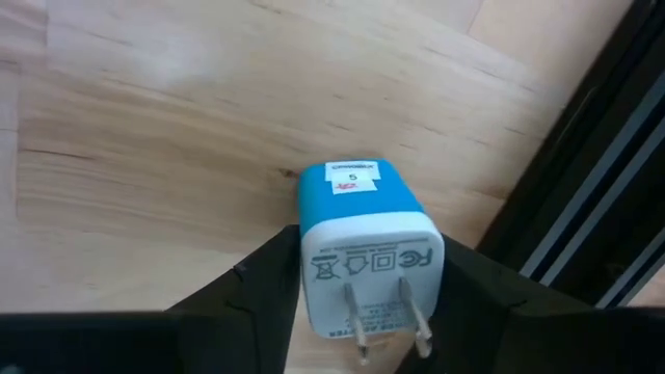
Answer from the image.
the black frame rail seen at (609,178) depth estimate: 4.4 inches
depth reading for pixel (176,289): 4.5 inches
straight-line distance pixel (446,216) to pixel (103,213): 4.4 inches
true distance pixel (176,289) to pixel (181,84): 2.7 inches
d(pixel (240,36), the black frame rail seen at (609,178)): 4.8 inches
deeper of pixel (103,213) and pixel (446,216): pixel (446,216)
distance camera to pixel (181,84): 3.4 inches
